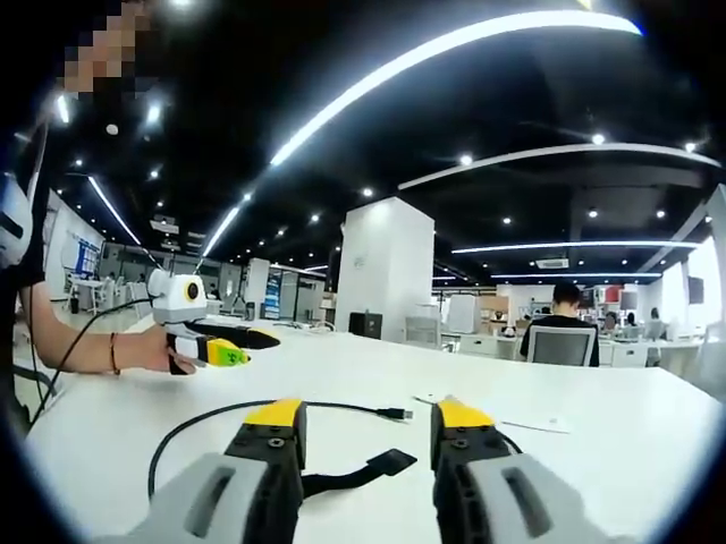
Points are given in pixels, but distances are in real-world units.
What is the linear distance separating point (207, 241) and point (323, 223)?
10.546 feet

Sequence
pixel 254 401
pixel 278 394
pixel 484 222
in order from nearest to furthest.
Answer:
pixel 254 401 < pixel 278 394 < pixel 484 222

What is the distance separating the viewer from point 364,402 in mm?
362

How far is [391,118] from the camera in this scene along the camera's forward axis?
199.7 centimetres

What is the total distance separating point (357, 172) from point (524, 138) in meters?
2.204

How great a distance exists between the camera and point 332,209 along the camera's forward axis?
404.0 cm

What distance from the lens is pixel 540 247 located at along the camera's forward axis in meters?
4.225

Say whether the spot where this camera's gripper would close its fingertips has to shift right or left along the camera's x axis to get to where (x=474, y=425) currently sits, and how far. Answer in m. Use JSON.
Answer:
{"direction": "right", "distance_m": 0.032}

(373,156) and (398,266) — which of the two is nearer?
(373,156)

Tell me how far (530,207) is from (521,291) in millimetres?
3165

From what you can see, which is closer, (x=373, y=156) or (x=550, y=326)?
(x=550, y=326)

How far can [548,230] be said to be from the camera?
353.1 cm

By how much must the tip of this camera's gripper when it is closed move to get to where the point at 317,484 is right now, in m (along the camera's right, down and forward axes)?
(-0.050, 0.102, 0.014)

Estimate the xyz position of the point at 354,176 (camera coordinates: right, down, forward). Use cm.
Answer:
(-15.7, -156.9, 307.0)

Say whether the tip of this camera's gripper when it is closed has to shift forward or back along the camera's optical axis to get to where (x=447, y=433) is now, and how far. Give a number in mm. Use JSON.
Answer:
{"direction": "back", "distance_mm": 53}

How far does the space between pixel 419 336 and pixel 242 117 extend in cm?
321.1

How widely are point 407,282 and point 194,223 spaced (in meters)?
5.021

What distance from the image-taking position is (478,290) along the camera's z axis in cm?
525.3

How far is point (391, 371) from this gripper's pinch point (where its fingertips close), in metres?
0.494

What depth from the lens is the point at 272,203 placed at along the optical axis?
12.803 ft

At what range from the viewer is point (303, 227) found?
15.702ft

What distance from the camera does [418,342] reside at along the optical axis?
8.377 ft

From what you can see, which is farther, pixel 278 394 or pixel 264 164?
pixel 264 164

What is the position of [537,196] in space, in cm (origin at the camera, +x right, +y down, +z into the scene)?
(259.8, -139.9, 274.3)

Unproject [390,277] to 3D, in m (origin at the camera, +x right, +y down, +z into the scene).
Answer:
(0.312, -0.143, 2.970)

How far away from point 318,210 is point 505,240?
12.476 feet

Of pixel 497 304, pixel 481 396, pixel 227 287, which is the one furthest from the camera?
pixel 227 287
